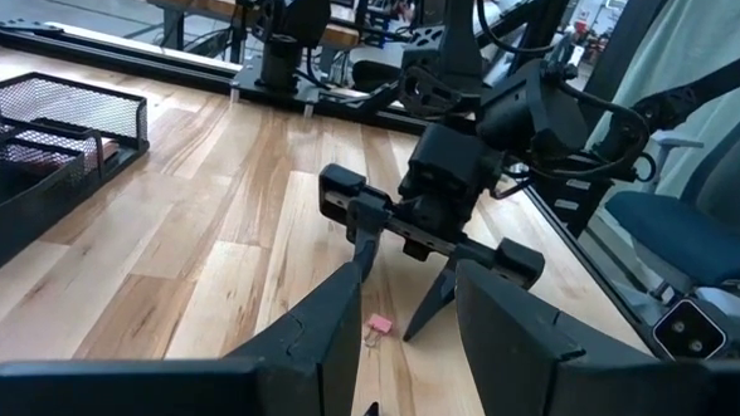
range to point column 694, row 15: 2307 millimetres
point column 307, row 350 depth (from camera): 62 millimetres
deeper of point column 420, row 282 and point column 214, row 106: point column 214, row 106
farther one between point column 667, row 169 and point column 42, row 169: point column 667, row 169
